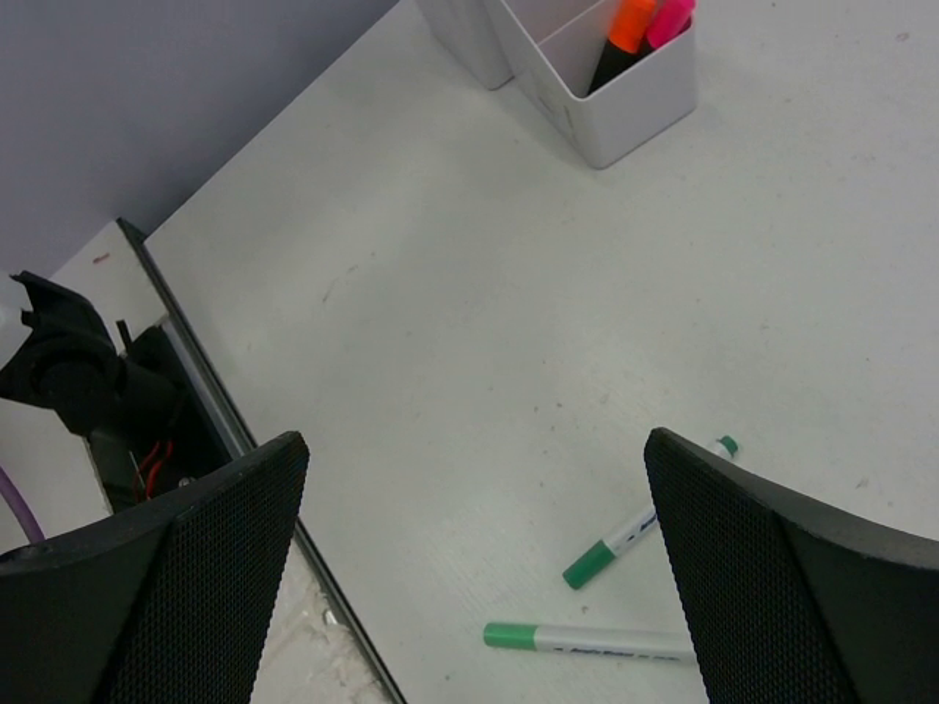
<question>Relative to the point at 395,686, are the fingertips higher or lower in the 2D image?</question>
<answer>higher</answer>
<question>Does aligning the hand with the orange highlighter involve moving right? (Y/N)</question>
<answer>Y</answer>
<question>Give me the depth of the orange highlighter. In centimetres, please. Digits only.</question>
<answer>39.0</answer>
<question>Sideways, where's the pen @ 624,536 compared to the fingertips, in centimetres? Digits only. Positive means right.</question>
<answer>+8.1</answer>
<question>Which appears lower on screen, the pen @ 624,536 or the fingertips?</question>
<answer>the pen @ 624,536</answer>
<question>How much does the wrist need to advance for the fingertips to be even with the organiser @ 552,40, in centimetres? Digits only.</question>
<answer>33.5</answer>
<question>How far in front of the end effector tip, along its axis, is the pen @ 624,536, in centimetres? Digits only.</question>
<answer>4.9</answer>
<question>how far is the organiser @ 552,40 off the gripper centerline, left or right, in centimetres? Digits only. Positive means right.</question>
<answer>+4.9</answer>
